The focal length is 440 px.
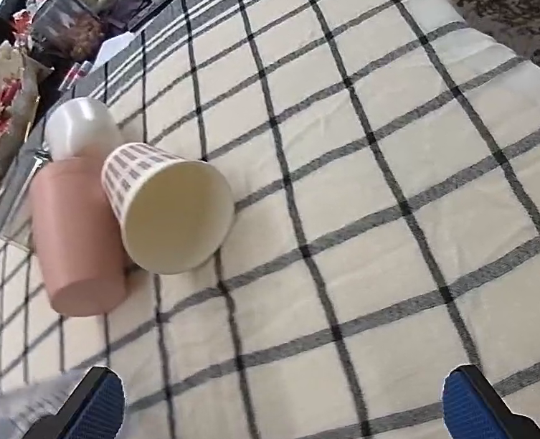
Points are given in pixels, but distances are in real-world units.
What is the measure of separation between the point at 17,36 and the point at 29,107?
52.6 cm

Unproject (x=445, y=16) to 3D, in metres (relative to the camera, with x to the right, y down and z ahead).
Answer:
(0.119, -0.141, 0.265)

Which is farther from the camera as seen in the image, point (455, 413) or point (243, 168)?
point (243, 168)

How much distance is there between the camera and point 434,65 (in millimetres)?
253

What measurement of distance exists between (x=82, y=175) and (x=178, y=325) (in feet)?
0.450

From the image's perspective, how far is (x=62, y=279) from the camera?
27.1 centimetres

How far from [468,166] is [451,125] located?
0.097 ft

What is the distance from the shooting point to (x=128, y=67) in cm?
45.6

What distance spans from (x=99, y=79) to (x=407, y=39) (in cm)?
36.8

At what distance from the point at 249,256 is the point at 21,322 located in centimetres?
26.7

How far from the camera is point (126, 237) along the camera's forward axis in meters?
0.243

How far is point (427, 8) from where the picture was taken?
0.905 ft

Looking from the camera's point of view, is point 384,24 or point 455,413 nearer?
point 455,413

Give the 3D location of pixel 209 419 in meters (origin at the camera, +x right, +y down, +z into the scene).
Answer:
(-0.036, 0.114, 0.234)

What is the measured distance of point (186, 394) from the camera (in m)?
0.248

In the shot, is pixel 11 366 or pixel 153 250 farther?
pixel 11 366

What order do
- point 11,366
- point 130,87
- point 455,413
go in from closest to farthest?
point 455,413 < point 11,366 < point 130,87

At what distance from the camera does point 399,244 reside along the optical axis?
22.1 cm

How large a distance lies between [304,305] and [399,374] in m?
0.065

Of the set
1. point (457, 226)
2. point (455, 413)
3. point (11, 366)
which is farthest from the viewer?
point (11, 366)

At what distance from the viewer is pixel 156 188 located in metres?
0.242

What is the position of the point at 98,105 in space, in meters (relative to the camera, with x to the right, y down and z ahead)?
(-0.152, -0.103, 0.365)

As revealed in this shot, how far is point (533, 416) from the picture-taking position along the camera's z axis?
15.2cm
